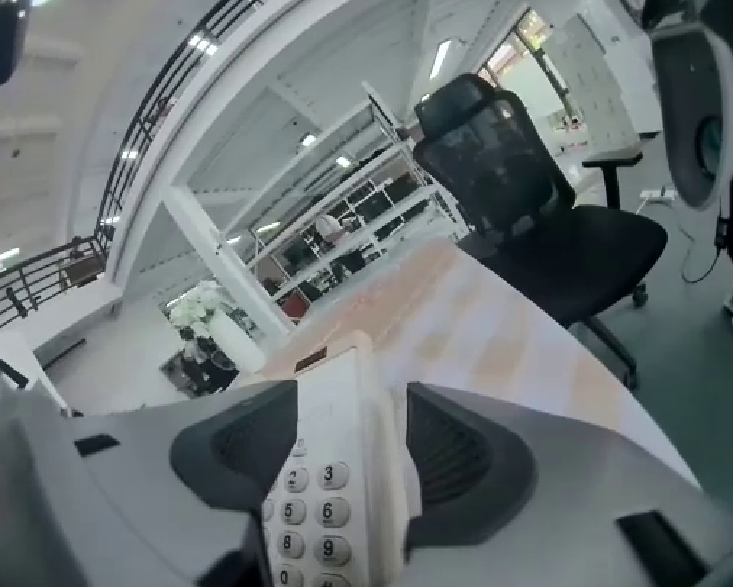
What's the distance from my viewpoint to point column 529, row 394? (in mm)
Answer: 111 mm
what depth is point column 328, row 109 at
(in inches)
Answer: 103.0 in
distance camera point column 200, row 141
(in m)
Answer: 1.385 m
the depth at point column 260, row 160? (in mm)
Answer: 2835 mm
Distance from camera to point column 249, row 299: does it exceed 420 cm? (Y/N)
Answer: N
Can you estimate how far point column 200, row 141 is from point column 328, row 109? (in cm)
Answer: 208.6 cm
